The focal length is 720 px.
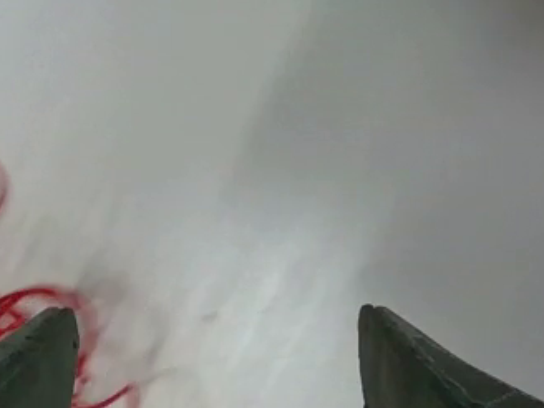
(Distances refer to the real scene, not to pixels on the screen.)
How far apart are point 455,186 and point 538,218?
0.024m

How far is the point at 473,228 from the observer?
21.2cm

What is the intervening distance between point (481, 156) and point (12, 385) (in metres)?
0.154

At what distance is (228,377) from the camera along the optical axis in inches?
9.45

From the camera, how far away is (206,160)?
245mm

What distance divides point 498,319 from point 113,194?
0.137 meters

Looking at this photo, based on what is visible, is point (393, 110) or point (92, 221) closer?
point (393, 110)

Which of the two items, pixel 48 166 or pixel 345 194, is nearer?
pixel 345 194

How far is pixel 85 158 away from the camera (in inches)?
10.40

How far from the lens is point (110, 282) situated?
0.849 feet

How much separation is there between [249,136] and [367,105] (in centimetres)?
4.0

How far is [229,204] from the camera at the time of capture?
9.50 inches

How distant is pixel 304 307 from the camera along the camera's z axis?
0.230 m

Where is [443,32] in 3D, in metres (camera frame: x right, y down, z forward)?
(0.050, -0.050, 0.217)

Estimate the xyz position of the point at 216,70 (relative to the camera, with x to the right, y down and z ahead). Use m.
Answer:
(-0.019, -0.045, 0.244)

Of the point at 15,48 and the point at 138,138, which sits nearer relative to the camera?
the point at 138,138

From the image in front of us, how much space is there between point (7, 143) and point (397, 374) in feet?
0.692

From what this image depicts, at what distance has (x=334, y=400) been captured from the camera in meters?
0.226

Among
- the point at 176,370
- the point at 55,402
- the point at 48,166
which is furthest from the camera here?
the point at 48,166

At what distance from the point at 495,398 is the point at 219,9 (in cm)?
18.1

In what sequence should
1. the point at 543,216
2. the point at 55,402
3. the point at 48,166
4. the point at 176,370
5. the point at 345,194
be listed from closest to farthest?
the point at 55,402 → the point at 543,216 → the point at 345,194 → the point at 176,370 → the point at 48,166

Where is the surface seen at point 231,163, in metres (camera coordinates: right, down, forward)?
(-0.014, -0.013, 0.241)

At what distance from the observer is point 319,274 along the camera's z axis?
229mm
